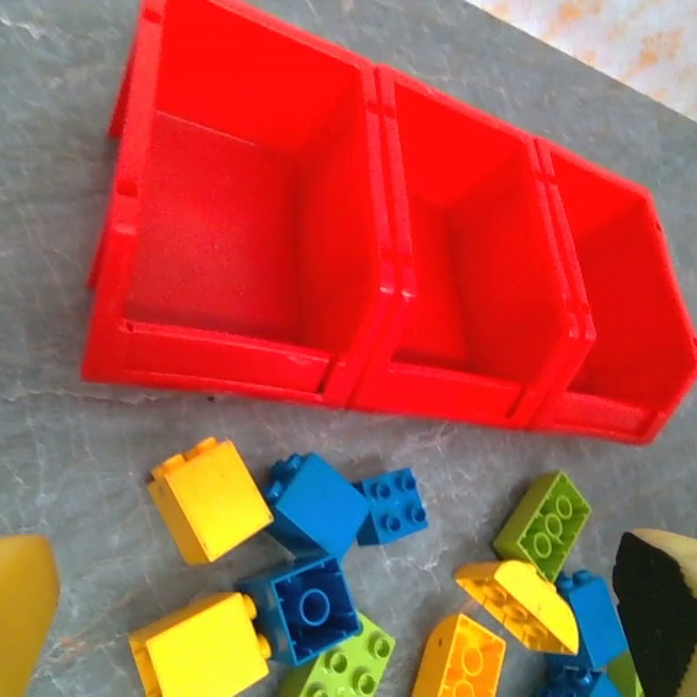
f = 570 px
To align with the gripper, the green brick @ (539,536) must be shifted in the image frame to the left.
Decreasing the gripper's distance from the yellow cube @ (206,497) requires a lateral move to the left.
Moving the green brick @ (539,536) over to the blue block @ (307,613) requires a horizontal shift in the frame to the left.
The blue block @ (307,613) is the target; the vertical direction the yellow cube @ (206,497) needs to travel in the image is down.
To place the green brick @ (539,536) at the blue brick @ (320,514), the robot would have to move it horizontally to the left in the image.
